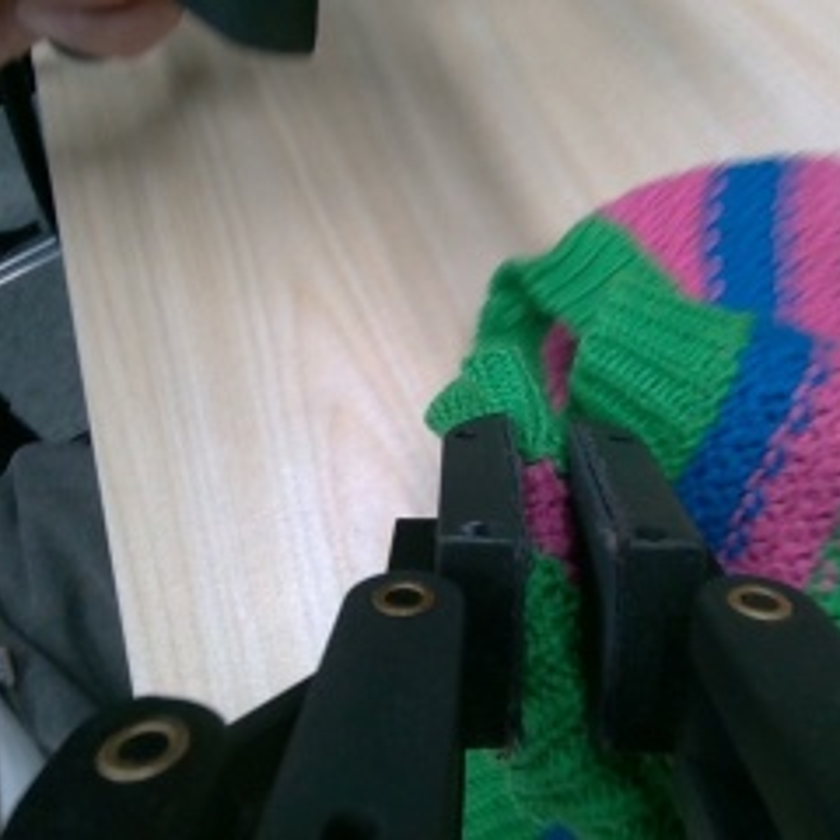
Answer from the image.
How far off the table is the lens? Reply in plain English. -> The camera is 16.1 centimetres above the table.
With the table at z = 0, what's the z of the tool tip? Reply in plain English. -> The fingertips are 5.7 centimetres off the table.
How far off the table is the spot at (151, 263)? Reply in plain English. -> Relative to the table, the height of the spot at (151, 263) is 0.0 centimetres.
